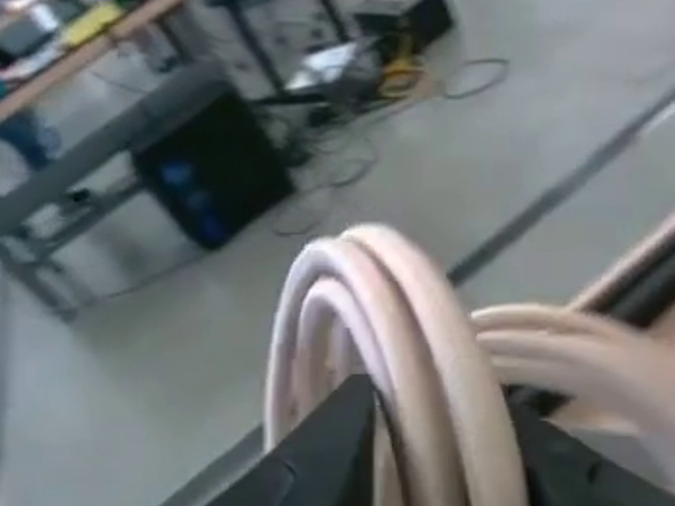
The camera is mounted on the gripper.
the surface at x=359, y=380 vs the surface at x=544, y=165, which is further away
The surface at x=544, y=165.

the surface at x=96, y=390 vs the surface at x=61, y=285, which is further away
The surface at x=61, y=285.

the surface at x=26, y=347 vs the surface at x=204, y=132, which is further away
The surface at x=26, y=347.

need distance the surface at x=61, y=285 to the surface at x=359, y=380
About 305 cm.

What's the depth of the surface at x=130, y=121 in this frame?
About 240 cm.

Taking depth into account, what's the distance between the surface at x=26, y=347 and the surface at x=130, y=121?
About 122 cm.

